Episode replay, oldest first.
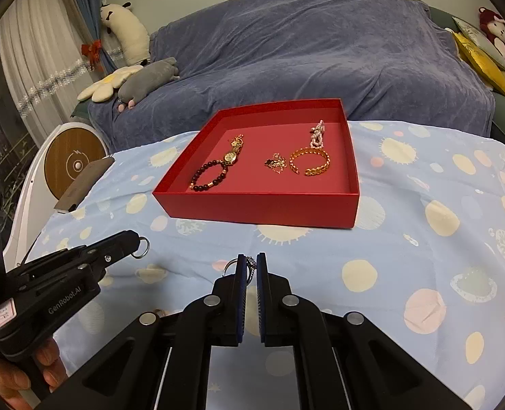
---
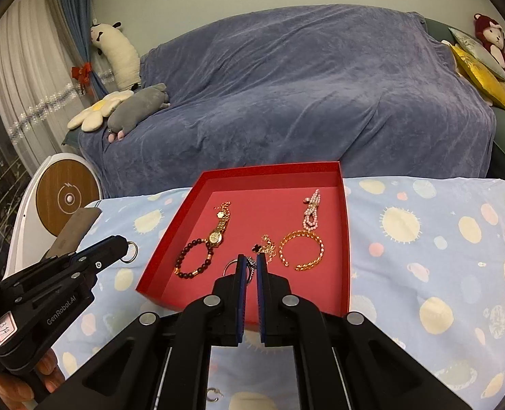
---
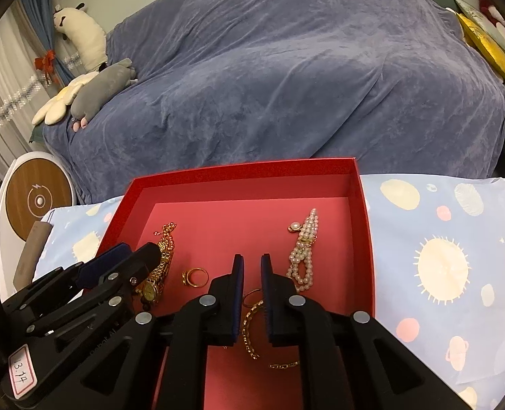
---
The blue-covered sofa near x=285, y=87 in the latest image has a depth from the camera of 49.6 cm.
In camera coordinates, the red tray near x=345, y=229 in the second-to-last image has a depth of 22.0 cm.
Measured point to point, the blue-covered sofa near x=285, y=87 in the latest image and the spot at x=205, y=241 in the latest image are 47.9 cm apart.
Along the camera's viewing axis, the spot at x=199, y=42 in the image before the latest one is 103.5 cm out.
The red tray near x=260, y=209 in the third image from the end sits 21.2 cm from the camera.
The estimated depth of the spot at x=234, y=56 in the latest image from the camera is 59.3 cm.
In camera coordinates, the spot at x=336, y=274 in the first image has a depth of 17.5 cm.
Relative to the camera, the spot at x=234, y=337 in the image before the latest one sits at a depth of 6.5 cm.
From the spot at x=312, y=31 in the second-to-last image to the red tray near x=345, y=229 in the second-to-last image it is 112.3 cm.
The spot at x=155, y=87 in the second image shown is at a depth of 106.1 cm.
